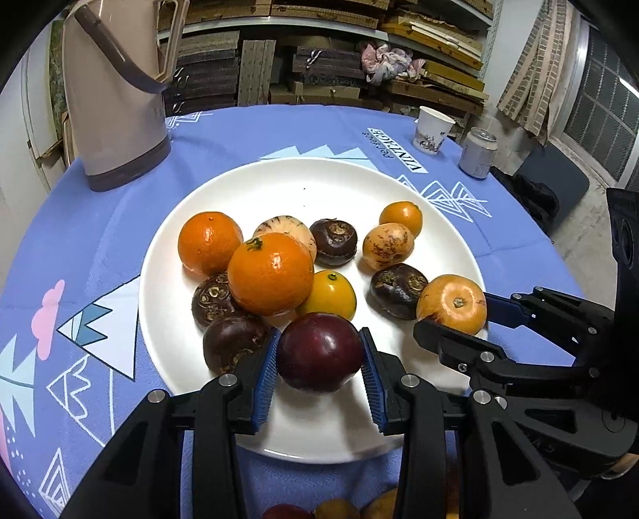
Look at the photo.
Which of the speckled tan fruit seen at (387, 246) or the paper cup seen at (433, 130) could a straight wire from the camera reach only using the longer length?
the paper cup

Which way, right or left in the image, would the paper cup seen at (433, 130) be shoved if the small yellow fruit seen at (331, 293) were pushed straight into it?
right

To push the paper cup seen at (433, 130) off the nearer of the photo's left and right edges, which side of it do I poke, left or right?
left

